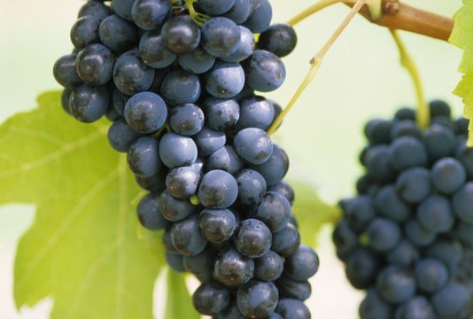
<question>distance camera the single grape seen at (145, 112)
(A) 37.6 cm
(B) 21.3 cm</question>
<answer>A</answer>
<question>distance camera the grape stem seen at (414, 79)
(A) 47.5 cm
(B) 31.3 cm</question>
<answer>A</answer>
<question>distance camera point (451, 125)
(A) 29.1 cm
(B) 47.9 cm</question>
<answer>B</answer>
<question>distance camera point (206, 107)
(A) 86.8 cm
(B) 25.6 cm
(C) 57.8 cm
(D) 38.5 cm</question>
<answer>D</answer>
